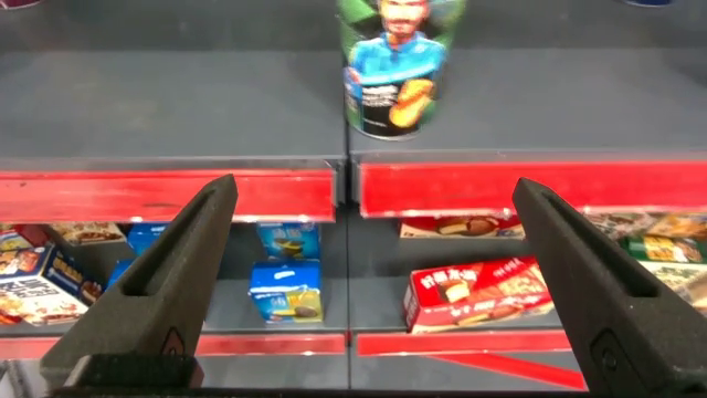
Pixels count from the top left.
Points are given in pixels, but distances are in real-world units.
Could you work out the distance between the point at x=595, y=292 and the point at x=410, y=339? -> around 0.517m
How far is the point at x=244, y=17 beyond the point at x=599, y=93 as seen from the camera? -> around 0.100m
Which of these two is further from the camera: the point at x=516, y=39, the point at x=595, y=292? -> the point at x=516, y=39
Identify the one closer to the camera: the point at x=145, y=330 or the point at x=410, y=339. -> the point at x=145, y=330
How far is the point at x=375, y=48 from where the picture was taken? -> around 0.210m
